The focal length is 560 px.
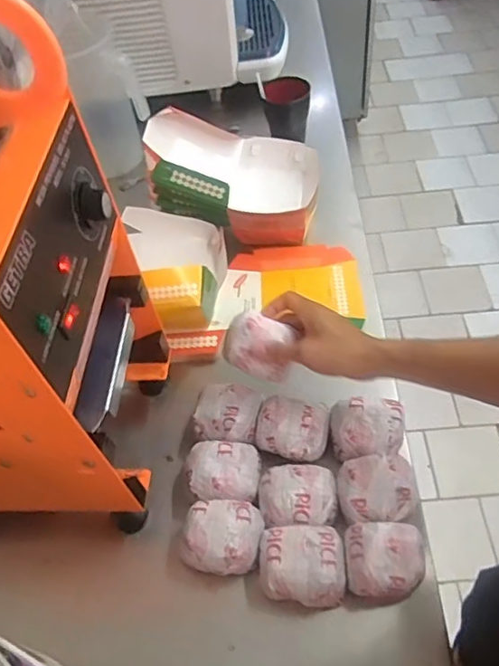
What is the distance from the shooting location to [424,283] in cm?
191.5

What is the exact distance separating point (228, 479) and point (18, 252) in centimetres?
32.1

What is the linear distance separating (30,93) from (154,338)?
41.7cm

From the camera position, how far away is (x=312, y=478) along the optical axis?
565 mm

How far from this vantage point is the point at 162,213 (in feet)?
2.62

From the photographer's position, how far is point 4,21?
0.764ft

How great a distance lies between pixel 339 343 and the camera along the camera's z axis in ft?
1.78

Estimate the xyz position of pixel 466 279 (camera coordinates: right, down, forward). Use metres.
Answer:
(0.743, -0.183, 1.908)

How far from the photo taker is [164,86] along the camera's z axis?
1.07 meters

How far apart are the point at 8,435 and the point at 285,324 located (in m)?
0.30

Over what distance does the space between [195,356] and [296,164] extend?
32.5 cm

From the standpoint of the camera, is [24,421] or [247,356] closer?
[24,421]

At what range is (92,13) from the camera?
3.093ft

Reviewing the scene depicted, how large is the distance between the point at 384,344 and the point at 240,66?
738 millimetres

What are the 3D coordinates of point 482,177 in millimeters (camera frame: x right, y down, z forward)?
(916, -607, 2202)

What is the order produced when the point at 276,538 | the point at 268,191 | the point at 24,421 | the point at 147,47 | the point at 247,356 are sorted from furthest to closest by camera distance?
1. the point at 147,47
2. the point at 268,191
3. the point at 247,356
4. the point at 276,538
5. the point at 24,421

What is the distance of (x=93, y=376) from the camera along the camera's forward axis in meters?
0.52

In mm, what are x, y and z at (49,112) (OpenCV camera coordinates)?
(-93, -103, 270)

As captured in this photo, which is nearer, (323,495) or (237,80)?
(323,495)

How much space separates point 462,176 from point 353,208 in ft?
5.16

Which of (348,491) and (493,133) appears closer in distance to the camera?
(348,491)

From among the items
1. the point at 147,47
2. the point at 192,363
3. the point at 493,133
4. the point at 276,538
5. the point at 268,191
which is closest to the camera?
the point at 276,538

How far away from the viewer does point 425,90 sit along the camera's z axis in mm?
2633
